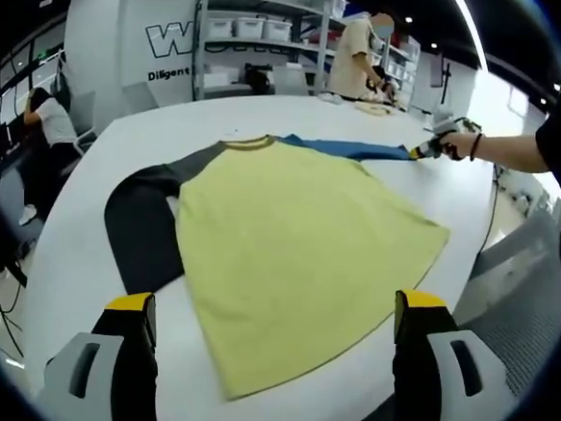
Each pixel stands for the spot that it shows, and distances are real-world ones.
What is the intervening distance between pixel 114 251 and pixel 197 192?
0.15 meters

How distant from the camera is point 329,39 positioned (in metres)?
2.01

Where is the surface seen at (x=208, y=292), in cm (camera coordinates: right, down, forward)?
(-6.7, 7.7, 17.2)

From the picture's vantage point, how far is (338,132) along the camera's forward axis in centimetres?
58.7

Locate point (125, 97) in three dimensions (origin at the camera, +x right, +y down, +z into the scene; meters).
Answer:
(-1.302, -0.939, 1.146)

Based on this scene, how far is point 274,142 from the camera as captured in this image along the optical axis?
1.488 ft

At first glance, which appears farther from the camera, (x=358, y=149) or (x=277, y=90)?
(x=277, y=90)

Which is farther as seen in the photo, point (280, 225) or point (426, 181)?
point (426, 181)

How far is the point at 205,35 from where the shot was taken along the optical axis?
1326mm

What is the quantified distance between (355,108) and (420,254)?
1096 mm

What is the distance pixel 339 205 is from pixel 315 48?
8.247 feet

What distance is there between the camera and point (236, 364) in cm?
12.5

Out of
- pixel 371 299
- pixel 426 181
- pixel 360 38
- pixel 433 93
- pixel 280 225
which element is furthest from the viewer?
pixel 433 93

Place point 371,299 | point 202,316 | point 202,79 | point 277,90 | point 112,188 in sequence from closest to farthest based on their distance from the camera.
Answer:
point 202,316
point 371,299
point 112,188
point 202,79
point 277,90

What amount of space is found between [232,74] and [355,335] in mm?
2559

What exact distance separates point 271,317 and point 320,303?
4.8 cm

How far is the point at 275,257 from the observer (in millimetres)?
213

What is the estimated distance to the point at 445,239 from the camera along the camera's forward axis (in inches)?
9.91

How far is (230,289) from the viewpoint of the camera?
17.9cm

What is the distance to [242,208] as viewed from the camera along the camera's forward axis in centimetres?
26.7

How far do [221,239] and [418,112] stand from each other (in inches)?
89.89

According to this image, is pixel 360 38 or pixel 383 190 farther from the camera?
pixel 360 38

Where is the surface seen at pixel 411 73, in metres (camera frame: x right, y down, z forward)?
(3.032, -3.074, 3.149)
